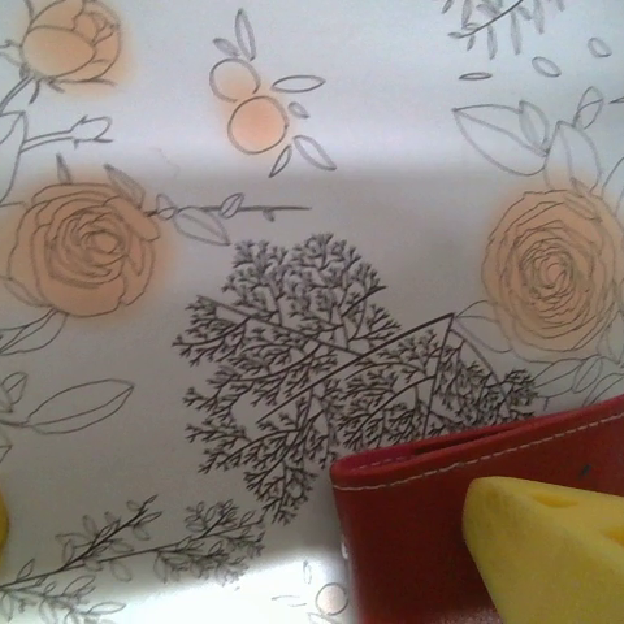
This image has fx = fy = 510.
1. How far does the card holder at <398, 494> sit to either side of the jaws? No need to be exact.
right by 1 in
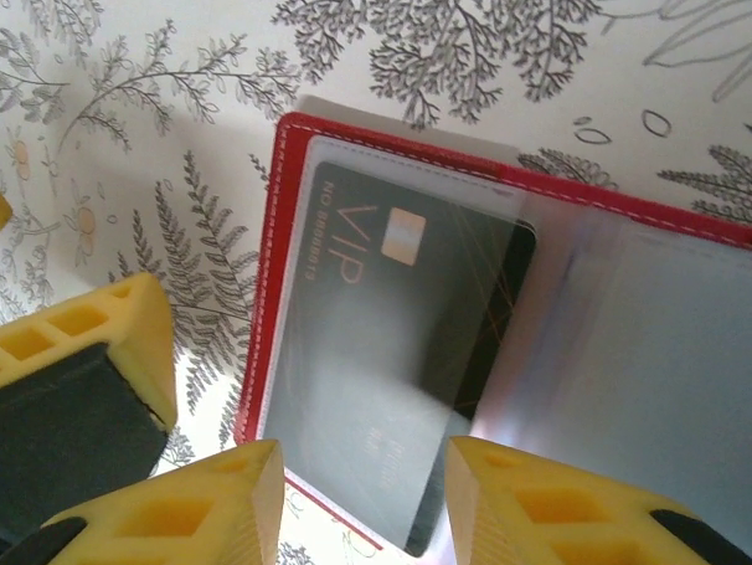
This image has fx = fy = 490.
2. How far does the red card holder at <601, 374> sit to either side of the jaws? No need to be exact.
right by 2 in
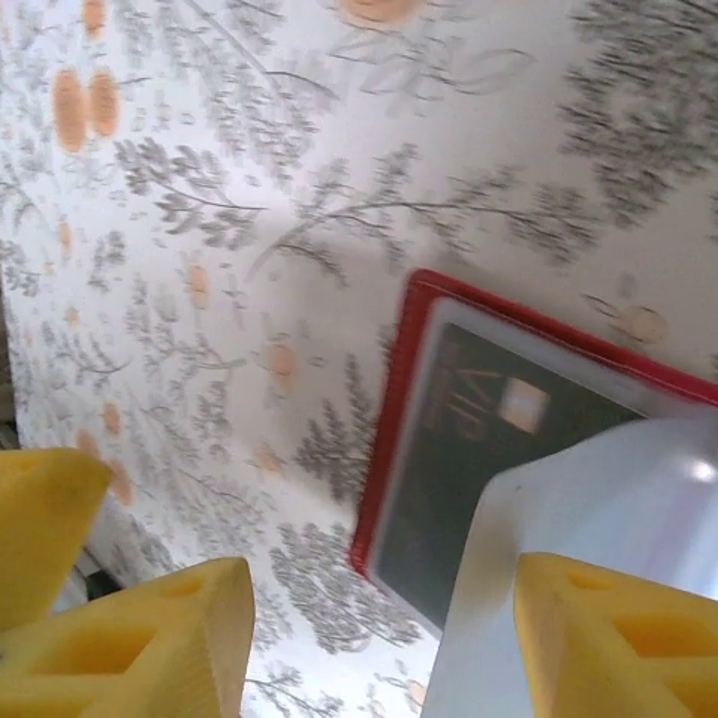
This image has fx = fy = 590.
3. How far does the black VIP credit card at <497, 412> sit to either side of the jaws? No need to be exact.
right by 1 in
